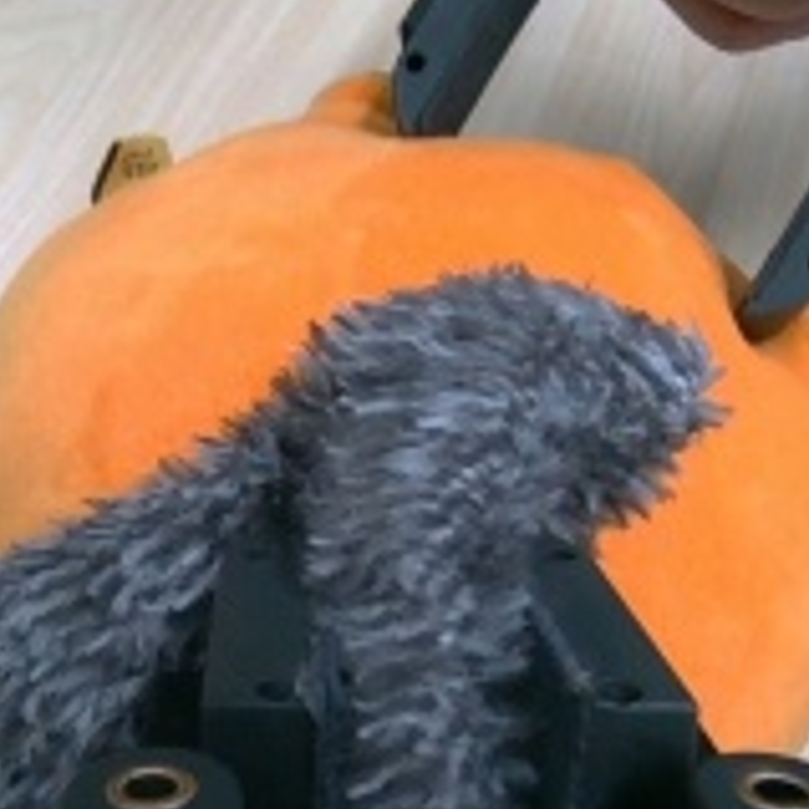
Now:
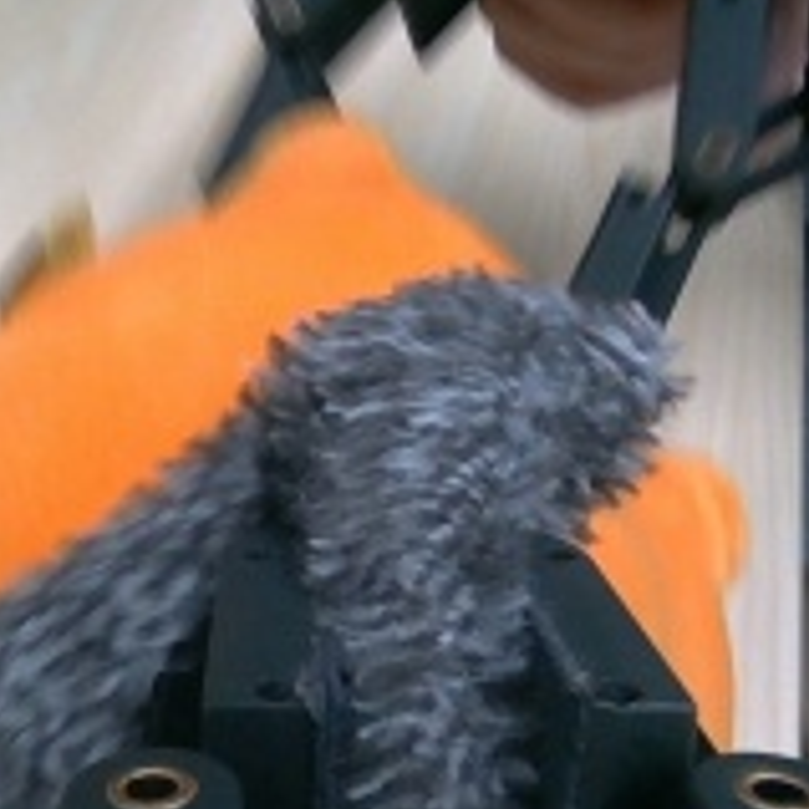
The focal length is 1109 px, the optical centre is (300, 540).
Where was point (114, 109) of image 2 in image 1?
[211, 2]
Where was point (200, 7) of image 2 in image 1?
out of view
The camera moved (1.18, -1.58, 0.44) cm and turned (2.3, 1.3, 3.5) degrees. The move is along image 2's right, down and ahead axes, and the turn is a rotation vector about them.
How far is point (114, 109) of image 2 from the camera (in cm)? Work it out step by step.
In image 1: (211, 2)
Lens distortion: small
Without the rotation = (211, 2) rotated by (-2.3, -1.3, -3.5) degrees = (157, 62)
Shift in y = 62 - 109 = -47 px
Pixels from centre = 62 - 540 = -478 px
Depth = (focal length × move down - pixels from centre × move ahead) / shift = (1109 × (-1.58) - (-478) × 0.44) / (-47) = (-1752.22 - (-210.32)) / (-47) = -1541.9 / (-47) = 32.8 cm
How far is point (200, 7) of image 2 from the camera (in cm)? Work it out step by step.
In image 1: out of view, so can't triangulate
Depth ≈ 36.5 cm
